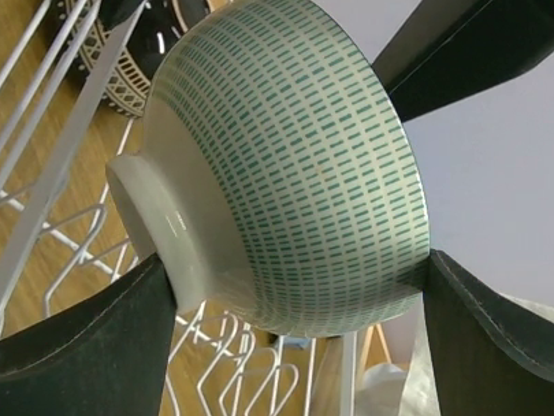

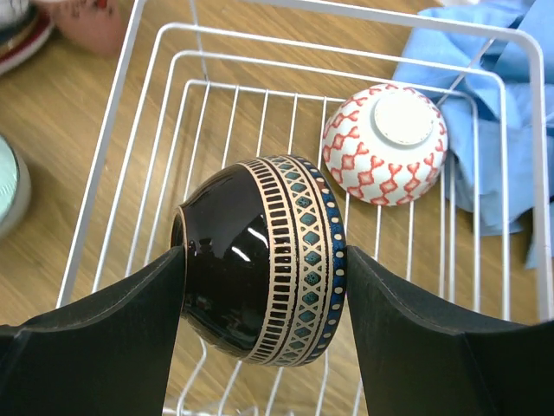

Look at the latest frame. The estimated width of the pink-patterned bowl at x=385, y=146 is 107 mm.
